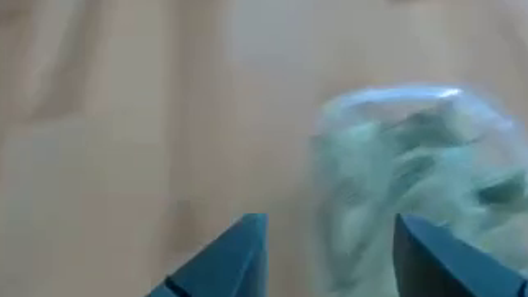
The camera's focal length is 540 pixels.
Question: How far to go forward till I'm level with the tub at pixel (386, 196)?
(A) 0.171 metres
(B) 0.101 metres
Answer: (B)

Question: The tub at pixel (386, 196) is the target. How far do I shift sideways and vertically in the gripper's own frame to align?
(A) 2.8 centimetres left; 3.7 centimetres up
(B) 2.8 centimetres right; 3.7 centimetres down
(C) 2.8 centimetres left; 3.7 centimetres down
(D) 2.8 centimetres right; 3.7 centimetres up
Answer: (B)

